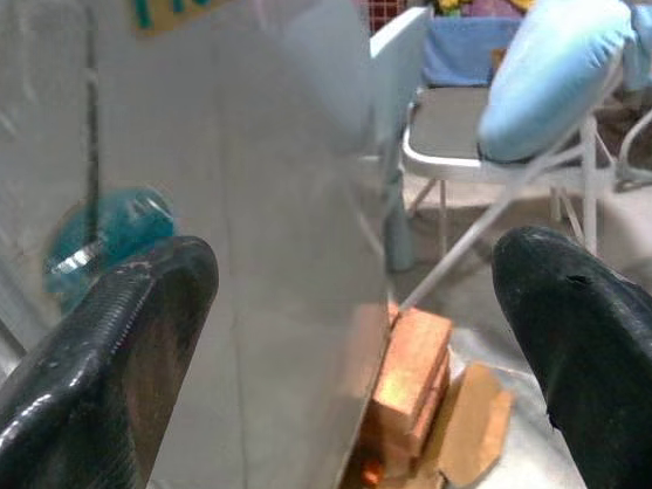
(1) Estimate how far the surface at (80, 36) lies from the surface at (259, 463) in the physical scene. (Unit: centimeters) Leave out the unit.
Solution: 34
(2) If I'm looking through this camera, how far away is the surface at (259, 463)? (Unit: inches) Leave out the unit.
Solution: 15
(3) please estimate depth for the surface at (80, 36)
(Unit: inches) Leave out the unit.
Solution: 7
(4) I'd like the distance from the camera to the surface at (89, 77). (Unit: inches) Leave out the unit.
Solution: 7
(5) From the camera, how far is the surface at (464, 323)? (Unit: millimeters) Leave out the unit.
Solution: 1058
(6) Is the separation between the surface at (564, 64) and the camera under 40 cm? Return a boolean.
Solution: false
